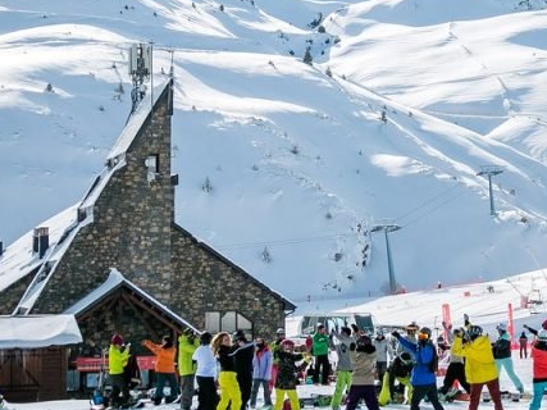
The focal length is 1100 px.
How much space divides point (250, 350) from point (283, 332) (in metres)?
19.1

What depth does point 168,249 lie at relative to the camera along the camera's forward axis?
34.8 metres

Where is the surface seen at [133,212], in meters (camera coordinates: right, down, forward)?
(-4.19, 0.20, 34.30)

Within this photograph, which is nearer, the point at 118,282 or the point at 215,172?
the point at 118,282

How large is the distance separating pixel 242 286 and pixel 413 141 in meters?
44.5

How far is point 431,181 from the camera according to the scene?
71.9 m

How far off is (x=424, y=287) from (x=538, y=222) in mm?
11059

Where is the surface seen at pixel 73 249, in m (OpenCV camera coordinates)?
(-5.70, 1.26, 32.85)

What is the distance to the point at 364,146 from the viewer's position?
76.0 metres

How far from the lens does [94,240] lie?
33.3 meters

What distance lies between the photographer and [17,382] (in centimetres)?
2946

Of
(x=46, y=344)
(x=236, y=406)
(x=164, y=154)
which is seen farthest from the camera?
(x=164, y=154)

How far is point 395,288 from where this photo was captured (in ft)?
198

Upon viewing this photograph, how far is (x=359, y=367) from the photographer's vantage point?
54.9 feet

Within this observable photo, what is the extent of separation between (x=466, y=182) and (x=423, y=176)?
3178 millimetres

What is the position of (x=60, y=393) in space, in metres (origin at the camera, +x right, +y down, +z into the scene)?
(-5.48, 4.92, 29.89)

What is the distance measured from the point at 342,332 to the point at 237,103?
56145mm

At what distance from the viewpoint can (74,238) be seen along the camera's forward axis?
3268 centimetres

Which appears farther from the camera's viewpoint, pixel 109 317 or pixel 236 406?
pixel 109 317

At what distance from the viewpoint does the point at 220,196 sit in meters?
63.8

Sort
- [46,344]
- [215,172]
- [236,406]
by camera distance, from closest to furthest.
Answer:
[236,406] → [46,344] → [215,172]

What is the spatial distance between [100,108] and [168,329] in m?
38.3

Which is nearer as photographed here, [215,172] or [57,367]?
[57,367]
